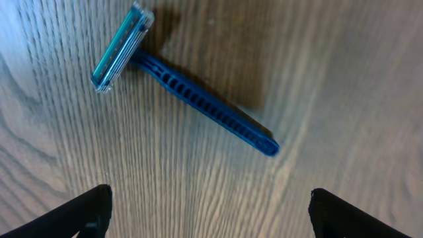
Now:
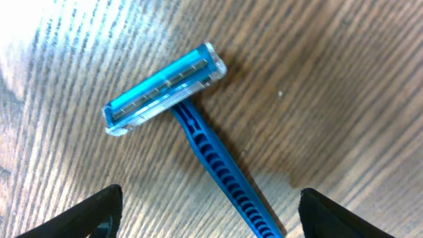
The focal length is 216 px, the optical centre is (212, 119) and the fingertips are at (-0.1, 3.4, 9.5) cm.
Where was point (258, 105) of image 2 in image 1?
[200, 38]
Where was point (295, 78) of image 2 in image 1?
[216, 5]
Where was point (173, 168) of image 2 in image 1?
[162, 112]
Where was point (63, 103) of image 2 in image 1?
[67, 91]
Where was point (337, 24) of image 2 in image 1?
out of view
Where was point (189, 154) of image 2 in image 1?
[168, 96]
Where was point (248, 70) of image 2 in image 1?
[179, 15]
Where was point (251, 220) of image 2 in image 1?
[240, 132]
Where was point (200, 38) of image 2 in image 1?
[131, 0]
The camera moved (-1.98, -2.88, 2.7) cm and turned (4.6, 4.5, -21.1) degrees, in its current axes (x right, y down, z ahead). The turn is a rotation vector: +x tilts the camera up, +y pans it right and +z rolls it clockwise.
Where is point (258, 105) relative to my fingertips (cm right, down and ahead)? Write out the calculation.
In image 1: (200, 38)
Lens distortion: small
Corrected for the turn = (200, 38) rotated by (-4.6, -4.5, 21.1) degrees = (210, 55)
Disparity in y = 55 - 105 = -50 px
Pixels from centre = 55 - 119 = -64 px
Depth = (focal length * move down - pixels from centre * move ahead) / disparity = (216 * (-2.88) - (-64) * 2.7) / (-50) = (-622.08 - (-172.8)) / (-50) = -449.28 / (-50) = 9.0 cm
Right of the camera = (x - centre x) * depth / focal length = (258 - 212) * 9.0 / 216 = 1.9 cm
Down from the camera = (y - centre y) * depth / focal length = (105 - 119) * 9.0 / 216 = -0.6 cm
Offset = (right, down, depth) - fingertips = (1.9, -0.6, 9.0) - (-0.1, 3.4, 9.5) = (2.0, -4.0, -0.5) cm
Between the fingers? no
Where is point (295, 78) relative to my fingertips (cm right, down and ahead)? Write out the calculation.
In image 1: (216, 5)
Lens distortion: small
Corrected for the turn = (216, 5) rotated by (-4.6, -4.5, 21.1) degrees = (236, 32)
Disparity in x = 236 - 295 = -59 px
Pixels from centre = 236 - 212 = 24 px
Depth = (focal length * move right - pixels from centre * move ahead) / disparity = (216 * (-1.98) - 24 * 2.7) / (-59) = (-427.68 - 64.8) / (-59) = -492.48 / (-59) = 8.3 cm
Right of the camera = (x - centre x) * depth / focal length = (295 - 212) * 8.3 / 216 = 3.2 cm
Down from the camera = (y - centre y) * depth / focal length = (78 - 119) * 8.3 / 216 = -1.6 cm
Offset = (right, down, depth) - fingertips = (3.2, -1.6, 8.3) - (-0.1, 3.4, 9.5) = (3.3, -5.0, -1.2) cm
Between the fingers? no
